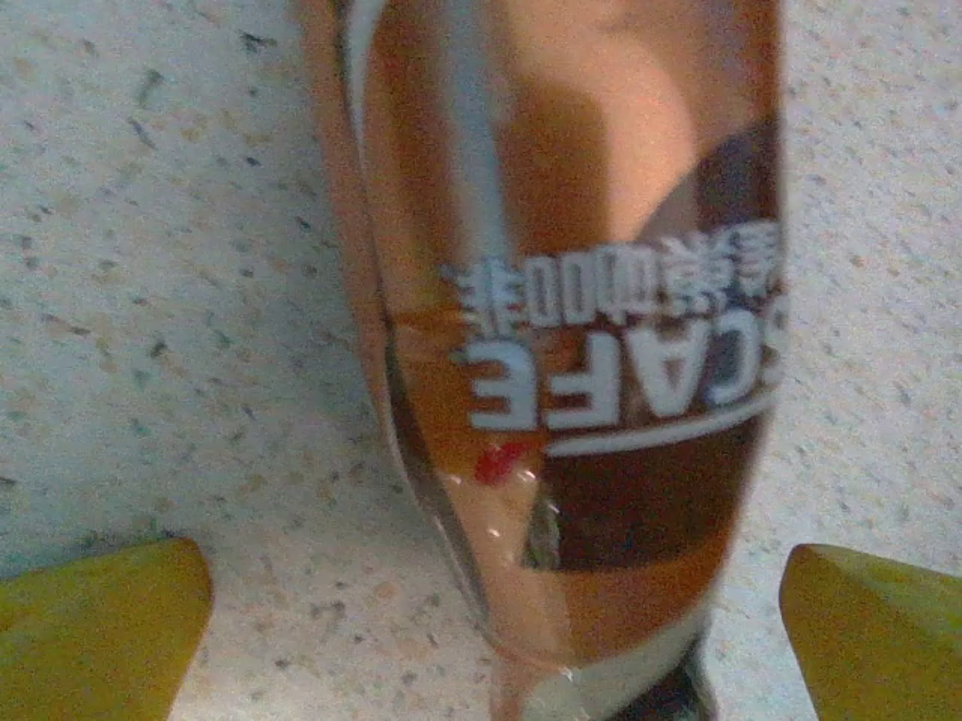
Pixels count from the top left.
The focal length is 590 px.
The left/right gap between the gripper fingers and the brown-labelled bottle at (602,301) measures 0.4 inches to the right.
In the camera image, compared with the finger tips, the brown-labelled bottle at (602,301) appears higher.
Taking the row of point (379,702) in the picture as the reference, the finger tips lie above it.
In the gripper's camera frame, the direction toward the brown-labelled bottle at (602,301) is up.
